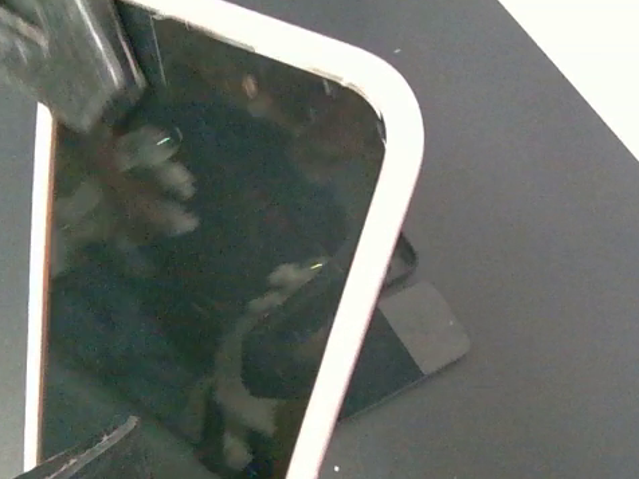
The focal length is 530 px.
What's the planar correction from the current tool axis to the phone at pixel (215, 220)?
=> 1.3 in to the left, then 1.5 in up.
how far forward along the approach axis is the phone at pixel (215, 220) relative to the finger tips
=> About 0.8 in.
